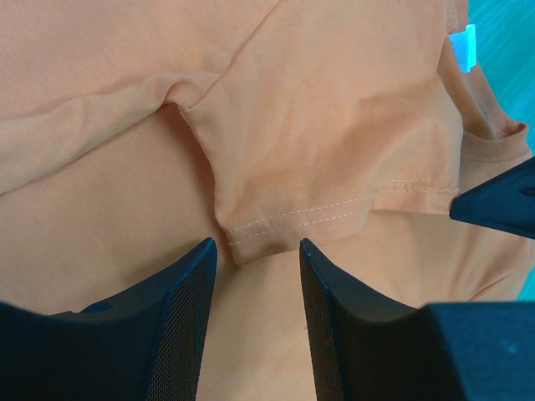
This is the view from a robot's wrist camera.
Query: What's the distance from the claw tips to the orange cloth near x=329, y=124? Answer in a sentence.
Result: Distance is 3.1 inches.
